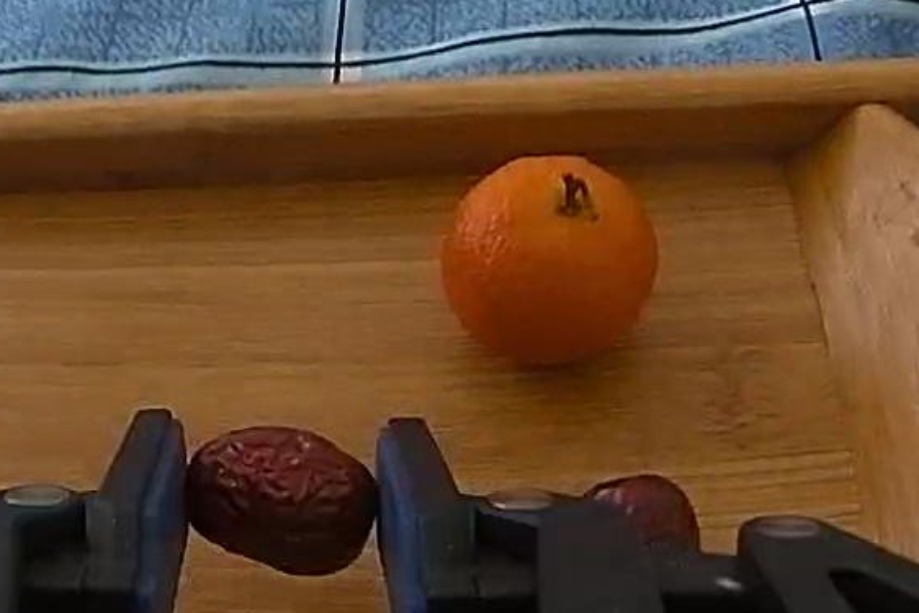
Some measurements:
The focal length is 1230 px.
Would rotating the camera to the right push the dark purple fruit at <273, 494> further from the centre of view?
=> yes
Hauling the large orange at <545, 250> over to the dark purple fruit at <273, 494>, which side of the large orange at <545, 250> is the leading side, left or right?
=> left
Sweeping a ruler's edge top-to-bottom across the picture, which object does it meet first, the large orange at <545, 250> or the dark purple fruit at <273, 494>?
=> the large orange
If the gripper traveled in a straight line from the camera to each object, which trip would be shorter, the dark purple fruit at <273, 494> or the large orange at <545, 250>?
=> the dark purple fruit
